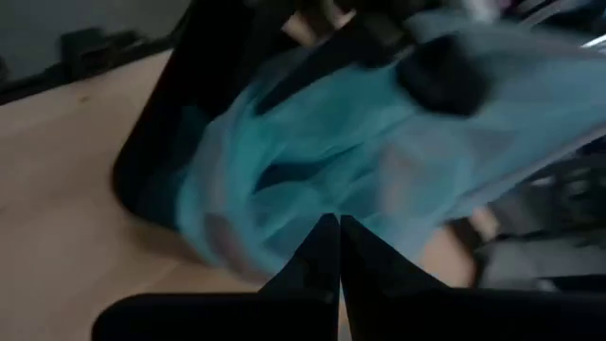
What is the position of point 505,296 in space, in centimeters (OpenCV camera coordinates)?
(2.3, 1.4, 3.5)

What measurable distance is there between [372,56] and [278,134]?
75mm

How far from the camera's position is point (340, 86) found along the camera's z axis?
0.633 ft

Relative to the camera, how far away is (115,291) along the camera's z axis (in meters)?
0.367

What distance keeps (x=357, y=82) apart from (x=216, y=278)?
36.2cm

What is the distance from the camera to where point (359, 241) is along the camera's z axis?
0.080 meters

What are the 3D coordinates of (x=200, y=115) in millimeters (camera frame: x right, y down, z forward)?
(-72, -40, 211)

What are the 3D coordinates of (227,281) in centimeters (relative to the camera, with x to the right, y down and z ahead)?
(-11.3, 15.8, 44.8)

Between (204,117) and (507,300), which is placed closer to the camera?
(507,300)

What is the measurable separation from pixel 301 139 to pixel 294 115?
0.017 metres

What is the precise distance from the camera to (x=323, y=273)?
63 millimetres

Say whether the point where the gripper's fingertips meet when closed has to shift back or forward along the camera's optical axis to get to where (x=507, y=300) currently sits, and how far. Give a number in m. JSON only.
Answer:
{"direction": "back", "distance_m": 0.074}

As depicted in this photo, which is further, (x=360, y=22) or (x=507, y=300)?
(x=360, y=22)

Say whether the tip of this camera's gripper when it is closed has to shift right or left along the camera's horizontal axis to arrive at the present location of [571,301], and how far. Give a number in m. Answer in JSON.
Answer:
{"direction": "right", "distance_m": 0.020}

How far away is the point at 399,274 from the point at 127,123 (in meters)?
0.445

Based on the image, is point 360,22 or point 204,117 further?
point 204,117

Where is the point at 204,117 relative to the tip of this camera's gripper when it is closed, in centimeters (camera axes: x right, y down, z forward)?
(-8.0, -5.7, 10.2)

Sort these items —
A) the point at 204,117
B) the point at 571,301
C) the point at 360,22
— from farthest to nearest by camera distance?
the point at 204,117
the point at 360,22
the point at 571,301

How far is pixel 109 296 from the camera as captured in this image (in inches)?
14.25

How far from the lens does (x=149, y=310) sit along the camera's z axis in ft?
0.118

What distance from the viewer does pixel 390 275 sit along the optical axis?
2.43 inches

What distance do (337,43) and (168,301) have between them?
0.468 feet

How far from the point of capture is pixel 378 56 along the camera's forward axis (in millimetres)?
149

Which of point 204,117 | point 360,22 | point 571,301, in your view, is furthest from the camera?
point 204,117

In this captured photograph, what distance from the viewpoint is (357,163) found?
21.6cm

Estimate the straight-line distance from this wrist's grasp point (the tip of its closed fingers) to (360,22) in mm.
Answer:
97
